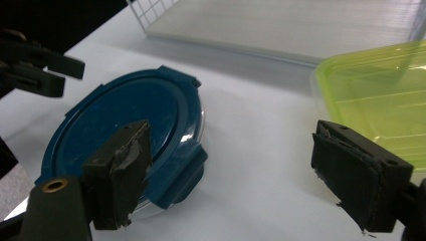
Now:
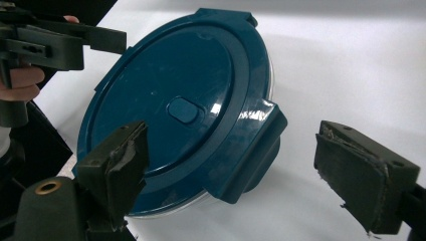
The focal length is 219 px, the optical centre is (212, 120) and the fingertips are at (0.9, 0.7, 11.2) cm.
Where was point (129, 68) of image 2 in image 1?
[98, 102]
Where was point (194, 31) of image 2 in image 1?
[153, 82]
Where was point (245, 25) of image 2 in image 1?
[190, 85]
